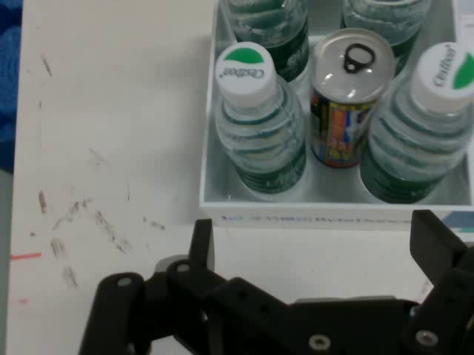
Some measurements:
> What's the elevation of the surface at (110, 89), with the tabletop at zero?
~0 millimeters
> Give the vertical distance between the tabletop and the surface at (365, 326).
~285 millimeters
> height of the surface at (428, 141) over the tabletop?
~148 millimeters
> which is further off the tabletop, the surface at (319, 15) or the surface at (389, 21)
The surface at (389, 21)
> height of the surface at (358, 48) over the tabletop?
~135 millimeters
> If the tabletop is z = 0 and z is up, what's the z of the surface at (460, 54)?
~189 millimeters
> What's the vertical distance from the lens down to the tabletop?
~400 millimeters
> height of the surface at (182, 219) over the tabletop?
~0 millimeters
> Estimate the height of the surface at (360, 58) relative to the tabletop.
~135 millimeters
